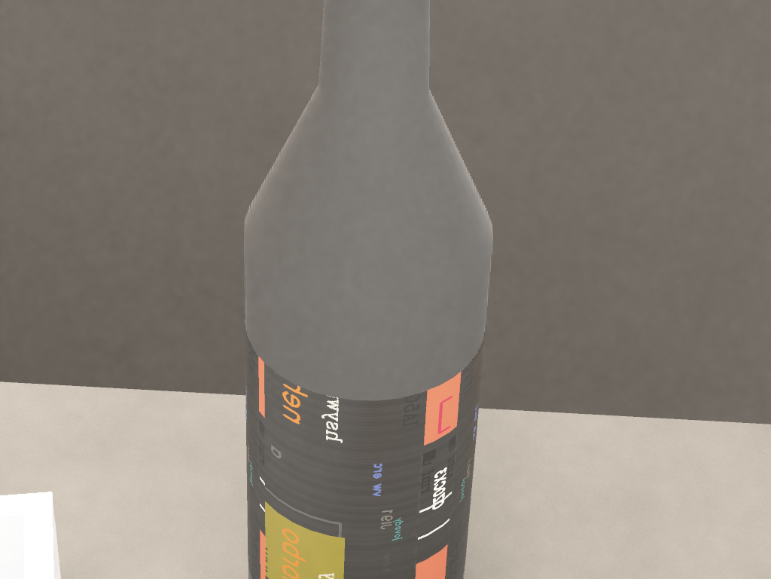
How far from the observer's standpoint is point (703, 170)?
109.8cm

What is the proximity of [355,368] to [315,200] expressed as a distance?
2.12 inches

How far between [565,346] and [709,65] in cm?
20.5

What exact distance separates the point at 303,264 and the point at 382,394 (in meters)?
0.050

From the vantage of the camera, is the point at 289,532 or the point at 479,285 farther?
the point at 289,532

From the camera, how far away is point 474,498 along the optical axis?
799mm

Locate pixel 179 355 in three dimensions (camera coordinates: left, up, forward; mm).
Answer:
(120, -38, 1201)

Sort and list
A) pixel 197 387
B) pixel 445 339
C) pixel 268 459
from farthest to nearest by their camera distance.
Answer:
pixel 197 387, pixel 268 459, pixel 445 339

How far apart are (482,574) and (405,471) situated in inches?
5.42

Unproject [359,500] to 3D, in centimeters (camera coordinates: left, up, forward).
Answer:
(0.8, -6.6, 64.9)

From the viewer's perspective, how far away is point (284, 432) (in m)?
0.642

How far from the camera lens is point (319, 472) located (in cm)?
64.4

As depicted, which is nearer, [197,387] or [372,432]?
[372,432]

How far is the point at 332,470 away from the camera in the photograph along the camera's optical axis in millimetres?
642

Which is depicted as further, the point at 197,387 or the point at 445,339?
the point at 197,387

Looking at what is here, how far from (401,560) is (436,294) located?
0.111 meters

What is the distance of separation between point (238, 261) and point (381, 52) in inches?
23.38

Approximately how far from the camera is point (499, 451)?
819 millimetres

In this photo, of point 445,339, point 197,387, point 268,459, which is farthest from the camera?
point 197,387

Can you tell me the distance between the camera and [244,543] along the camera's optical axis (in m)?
0.777

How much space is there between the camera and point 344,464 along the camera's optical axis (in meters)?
0.639

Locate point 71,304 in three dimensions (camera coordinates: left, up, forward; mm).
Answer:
(180, -8, 1179)

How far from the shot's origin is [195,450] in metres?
0.814
